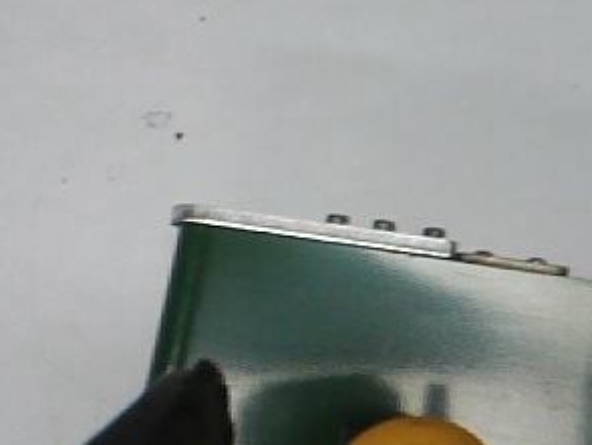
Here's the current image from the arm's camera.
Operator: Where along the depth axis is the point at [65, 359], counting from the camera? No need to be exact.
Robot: 35 cm.
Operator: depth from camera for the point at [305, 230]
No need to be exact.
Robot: 28 cm.
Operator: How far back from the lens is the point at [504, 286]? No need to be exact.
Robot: 27 cm.
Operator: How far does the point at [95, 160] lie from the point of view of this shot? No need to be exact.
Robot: 36 cm.
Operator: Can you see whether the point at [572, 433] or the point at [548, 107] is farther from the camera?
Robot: The point at [548, 107].
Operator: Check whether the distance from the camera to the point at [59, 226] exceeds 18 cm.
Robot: Yes.
